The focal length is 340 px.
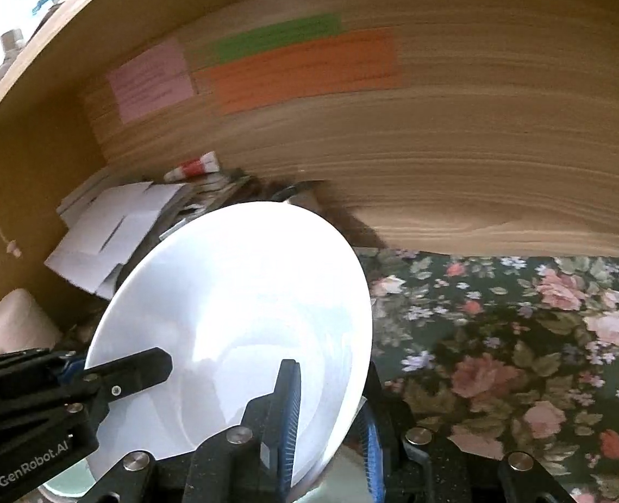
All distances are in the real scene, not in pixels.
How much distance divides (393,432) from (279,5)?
0.365 metres

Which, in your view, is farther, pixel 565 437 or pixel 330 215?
pixel 330 215

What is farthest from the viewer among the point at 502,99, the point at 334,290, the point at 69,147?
the point at 69,147

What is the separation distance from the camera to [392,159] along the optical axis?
13.68 inches

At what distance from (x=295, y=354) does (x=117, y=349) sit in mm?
97

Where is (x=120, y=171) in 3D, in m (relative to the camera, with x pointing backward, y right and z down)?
(-0.485, -0.312, -0.140)

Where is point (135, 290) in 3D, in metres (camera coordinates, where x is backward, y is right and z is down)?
(-0.164, -0.095, 0.019)

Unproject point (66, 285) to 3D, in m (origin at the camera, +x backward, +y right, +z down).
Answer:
(-0.400, -0.362, 0.039)

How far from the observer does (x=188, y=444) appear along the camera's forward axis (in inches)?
5.56

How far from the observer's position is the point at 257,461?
68 millimetres

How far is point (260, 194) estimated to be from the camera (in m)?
0.405

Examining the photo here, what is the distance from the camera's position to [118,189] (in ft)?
1.343

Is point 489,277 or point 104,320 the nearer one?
point 104,320

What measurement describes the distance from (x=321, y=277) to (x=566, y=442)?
0.233m

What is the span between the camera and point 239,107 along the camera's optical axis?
1.196 feet

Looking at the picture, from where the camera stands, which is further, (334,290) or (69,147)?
(69,147)

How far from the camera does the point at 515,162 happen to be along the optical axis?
0.965ft

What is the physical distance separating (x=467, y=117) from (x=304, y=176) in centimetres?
19.9

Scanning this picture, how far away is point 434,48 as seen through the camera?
259 mm

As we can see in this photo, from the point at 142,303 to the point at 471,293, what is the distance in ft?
1.037

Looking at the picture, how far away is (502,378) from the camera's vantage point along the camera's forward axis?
0.235 meters

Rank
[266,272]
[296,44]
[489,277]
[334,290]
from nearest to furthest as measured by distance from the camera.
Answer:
1. [334,290]
2. [266,272]
3. [296,44]
4. [489,277]

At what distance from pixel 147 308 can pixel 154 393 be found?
0.150 ft
